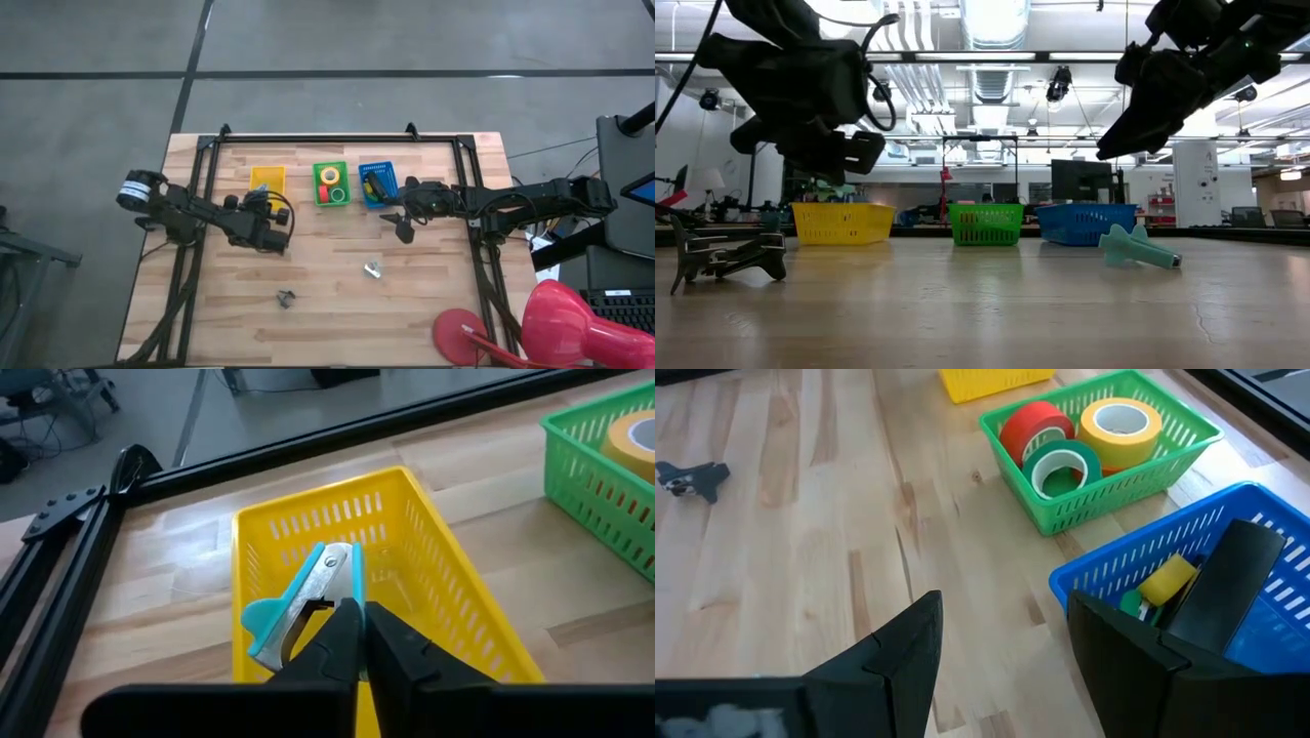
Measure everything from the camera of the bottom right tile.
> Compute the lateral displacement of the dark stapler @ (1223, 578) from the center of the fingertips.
11.8 cm to the right.
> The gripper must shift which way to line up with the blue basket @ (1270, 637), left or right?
Right.
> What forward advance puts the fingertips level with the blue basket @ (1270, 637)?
7.8 cm.
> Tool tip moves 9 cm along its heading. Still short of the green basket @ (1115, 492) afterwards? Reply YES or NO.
YES.
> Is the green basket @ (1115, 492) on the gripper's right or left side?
Right.
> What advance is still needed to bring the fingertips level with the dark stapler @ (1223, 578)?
6.3 cm.
